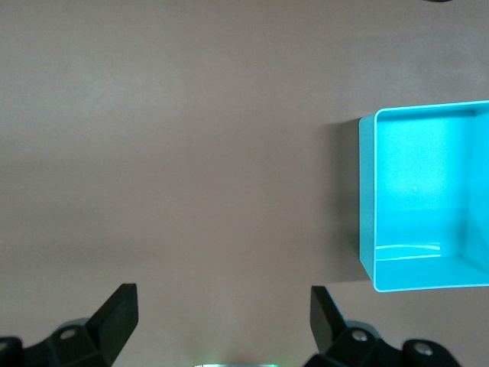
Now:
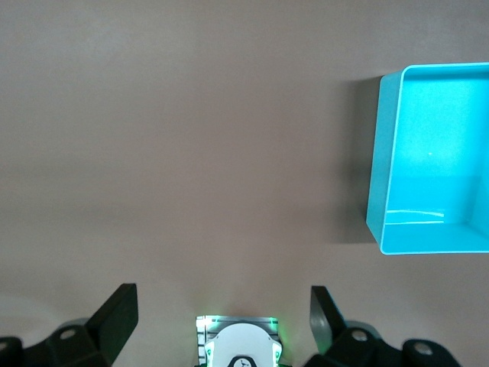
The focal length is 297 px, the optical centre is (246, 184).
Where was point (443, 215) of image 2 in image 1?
[438, 248]
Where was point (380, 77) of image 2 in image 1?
[359, 119]
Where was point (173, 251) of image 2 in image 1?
[168, 296]
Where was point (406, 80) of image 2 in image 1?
[380, 121]
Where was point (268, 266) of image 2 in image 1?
[265, 309]
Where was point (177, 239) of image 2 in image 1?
[172, 284]
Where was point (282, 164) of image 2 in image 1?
[271, 205]
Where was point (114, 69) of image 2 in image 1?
[110, 124]
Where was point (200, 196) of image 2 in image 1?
[193, 239]
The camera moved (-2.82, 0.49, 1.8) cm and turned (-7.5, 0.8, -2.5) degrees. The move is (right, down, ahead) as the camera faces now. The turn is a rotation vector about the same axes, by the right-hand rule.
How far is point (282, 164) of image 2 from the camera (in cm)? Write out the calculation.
In image 1: (271, 205)
Lens distortion: small
Corrected for the turn = (271, 205) rotated by (7.5, -0.8, 2.5) degrees = (267, 167)
Parallax in x = 267 − 282 = -15 px
Pixels from centre = 267 − 246 = 21 px
Depth = (focal length × move right − pixels from centre × move ahead) / parallax = (297 × (-2.82) − 21 × 1.8) / (-15) = (-837.54 − 37.8) / (-15) = -875.34 / (-15) = 58.4 cm
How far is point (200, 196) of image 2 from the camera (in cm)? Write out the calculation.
In image 1: (193, 239)
Lens distortion: small
Corrected for the turn = (193, 239) rotated by (7.5, -0.8, 2.5) degrees = (188, 197)
Parallax in x = 188 − 200 = -12 px
Pixels from centre = 188 − 246 = -58 px
Depth = (focal length × move right − pixels from centre × move ahead) / parallax = (297 × (-2.82) − (-58) × 1.8) / (-12) = (-837.54 − (-104.4)) / (-12) = -733.14 / (-12) = 61.1 cm
